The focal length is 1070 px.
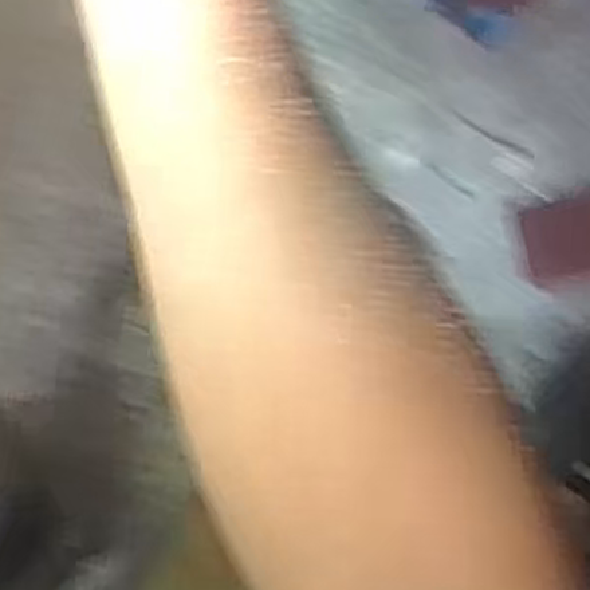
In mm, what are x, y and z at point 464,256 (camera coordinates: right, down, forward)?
(118, -27, 739)

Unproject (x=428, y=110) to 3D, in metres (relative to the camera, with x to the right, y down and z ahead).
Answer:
(0.093, -0.128, 0.729)

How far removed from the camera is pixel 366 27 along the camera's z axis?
0.723 m

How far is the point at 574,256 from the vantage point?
28.74 inches

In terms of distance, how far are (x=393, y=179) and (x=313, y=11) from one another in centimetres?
12.8

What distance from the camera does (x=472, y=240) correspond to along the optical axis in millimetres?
738

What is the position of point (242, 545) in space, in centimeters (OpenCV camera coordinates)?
(-1.4, 6.7, 30.2)

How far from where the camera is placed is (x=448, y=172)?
2.404 feet

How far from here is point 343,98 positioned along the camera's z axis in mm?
732

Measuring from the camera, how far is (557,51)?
714mm

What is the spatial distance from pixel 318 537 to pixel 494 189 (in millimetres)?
485

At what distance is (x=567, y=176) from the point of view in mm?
727

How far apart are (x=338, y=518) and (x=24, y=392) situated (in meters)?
0.472

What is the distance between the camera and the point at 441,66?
72.2cm

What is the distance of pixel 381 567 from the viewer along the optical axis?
276mm
